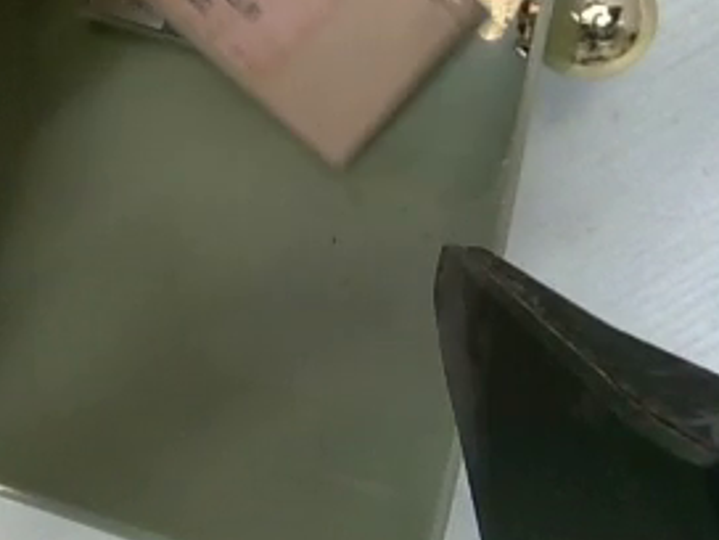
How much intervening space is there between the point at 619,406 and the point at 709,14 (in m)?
0.174

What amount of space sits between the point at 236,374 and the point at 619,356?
0.128 m

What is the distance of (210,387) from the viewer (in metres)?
0.221

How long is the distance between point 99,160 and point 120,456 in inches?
3.00

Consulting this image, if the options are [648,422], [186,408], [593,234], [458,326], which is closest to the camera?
[648,422]

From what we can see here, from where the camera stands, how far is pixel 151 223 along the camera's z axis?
24.5 centimetres

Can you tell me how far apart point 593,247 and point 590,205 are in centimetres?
1.0

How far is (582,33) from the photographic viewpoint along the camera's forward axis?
0.192m

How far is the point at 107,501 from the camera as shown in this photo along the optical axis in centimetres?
19.8

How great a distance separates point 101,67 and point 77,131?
1.7 centimetres

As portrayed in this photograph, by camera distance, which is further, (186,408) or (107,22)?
(107,22)

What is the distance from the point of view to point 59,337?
0.734ft

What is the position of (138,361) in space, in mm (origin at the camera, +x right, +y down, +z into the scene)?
(-48, 20, 223)

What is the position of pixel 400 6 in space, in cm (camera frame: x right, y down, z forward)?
(0.8, -5.3, 21.0)

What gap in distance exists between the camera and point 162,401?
0.711 feet

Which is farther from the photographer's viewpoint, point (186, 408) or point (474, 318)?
point (186, 408)

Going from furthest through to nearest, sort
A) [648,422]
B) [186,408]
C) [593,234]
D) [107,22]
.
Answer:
[593,234], [107,22], [186,408], [648,422]

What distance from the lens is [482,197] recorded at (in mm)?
248

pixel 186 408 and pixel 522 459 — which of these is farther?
pixel 186 408

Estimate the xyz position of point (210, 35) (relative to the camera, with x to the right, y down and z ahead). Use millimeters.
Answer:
(-32, -50, 218)

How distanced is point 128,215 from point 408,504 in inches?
3.74

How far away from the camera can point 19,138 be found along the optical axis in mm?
241

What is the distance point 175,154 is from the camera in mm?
246
